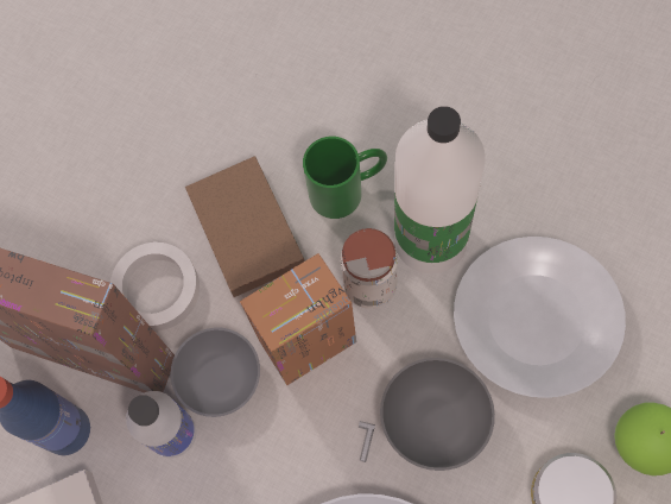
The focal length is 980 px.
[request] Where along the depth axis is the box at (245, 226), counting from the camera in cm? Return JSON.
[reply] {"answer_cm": 118.7}
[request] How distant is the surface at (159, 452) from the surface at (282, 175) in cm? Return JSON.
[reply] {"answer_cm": 37.8}
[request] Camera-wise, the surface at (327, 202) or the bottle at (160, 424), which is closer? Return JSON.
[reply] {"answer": "bottle at (160, 424)"}
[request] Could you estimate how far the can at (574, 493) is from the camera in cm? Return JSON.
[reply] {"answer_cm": 105.5}
